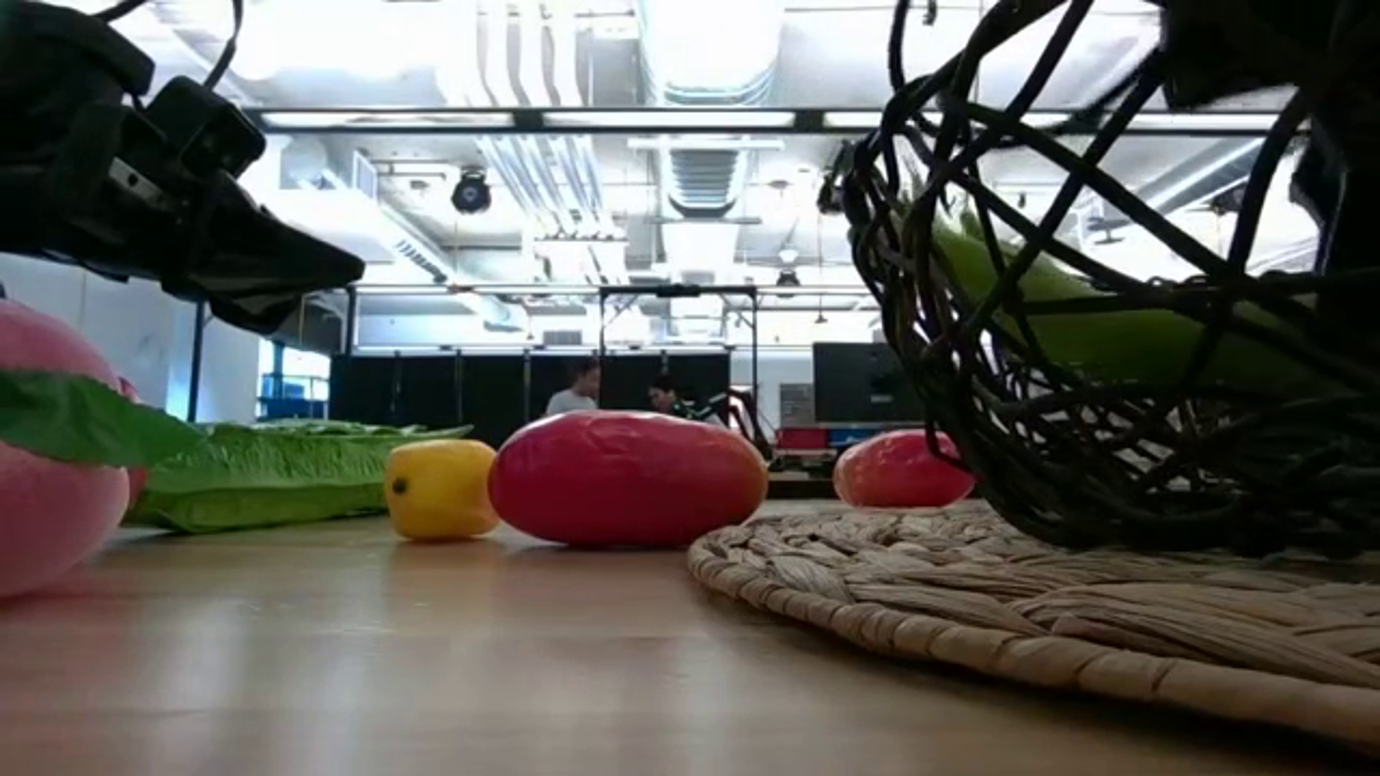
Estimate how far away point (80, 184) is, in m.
0.297
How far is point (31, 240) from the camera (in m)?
0.368
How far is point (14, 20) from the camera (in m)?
0.374
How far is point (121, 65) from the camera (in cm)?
39.7
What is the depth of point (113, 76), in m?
0.394
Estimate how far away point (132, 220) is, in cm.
34.0
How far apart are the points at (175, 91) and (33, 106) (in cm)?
6.7
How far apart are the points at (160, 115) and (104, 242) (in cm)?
10.8
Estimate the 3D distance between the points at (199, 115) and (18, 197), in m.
0.095
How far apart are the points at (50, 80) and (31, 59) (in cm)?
1.3
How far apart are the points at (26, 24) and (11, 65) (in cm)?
2.4
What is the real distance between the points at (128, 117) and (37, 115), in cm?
11.5
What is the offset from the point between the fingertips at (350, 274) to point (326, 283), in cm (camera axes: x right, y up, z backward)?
-1.0, -0.6, 0.6
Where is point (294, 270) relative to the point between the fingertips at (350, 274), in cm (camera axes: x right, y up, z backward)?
-2.4, 0.0, 1.3
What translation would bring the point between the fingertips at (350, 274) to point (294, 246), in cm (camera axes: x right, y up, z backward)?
-2.5, 1.3, 1.2
